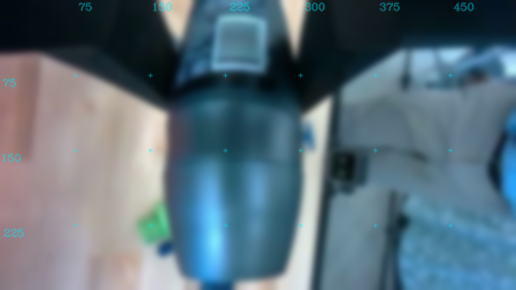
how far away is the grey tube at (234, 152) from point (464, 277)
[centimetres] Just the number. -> 228.7
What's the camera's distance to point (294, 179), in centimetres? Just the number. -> 7.8
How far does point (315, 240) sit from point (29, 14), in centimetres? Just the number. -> 38.5
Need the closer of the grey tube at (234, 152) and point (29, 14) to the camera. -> point (29, 14)
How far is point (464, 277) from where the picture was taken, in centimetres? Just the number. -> 170.5
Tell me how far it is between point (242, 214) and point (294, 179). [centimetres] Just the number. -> 1.9
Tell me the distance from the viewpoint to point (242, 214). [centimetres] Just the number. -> 6.8
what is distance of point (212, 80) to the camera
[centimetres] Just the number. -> 7.5
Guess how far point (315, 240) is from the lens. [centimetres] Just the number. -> 37.4
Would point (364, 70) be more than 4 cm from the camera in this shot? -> Yes.
